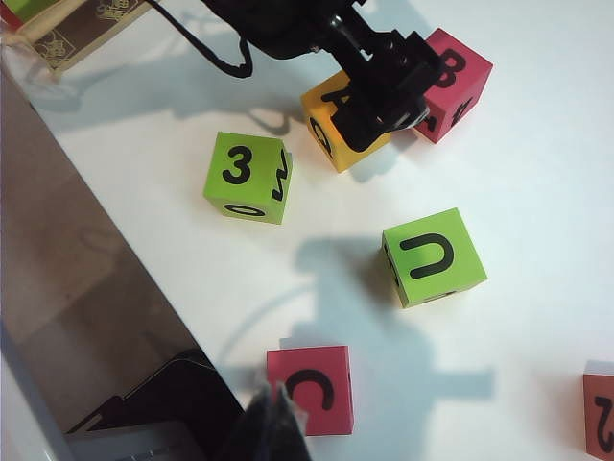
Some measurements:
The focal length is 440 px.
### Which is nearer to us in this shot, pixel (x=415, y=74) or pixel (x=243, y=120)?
pixel (x=415, y=74)

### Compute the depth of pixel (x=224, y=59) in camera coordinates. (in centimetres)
40.3 centimeters

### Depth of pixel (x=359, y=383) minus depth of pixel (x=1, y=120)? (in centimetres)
-104.1 centimeters

